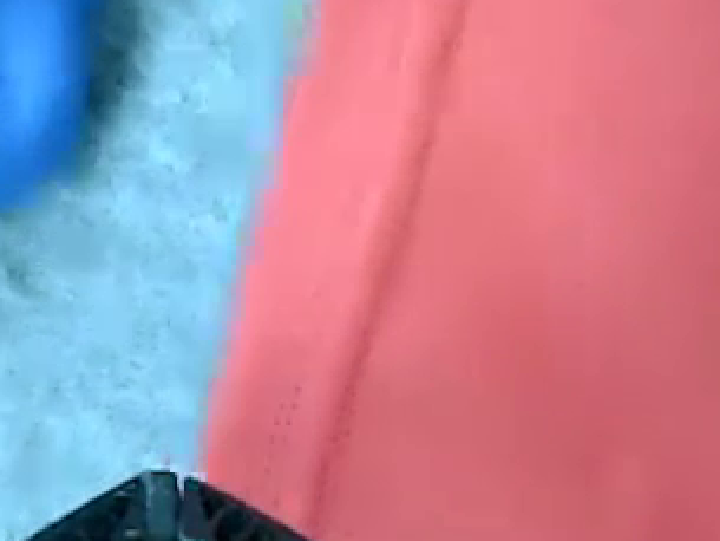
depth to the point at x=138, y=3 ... 14 centimeters
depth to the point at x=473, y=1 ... 15 centimeters
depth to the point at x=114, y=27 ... 14 centimeters
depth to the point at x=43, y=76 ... 13 centimeters
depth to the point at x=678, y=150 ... 15 centimeters
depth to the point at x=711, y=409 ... 15 centimeters
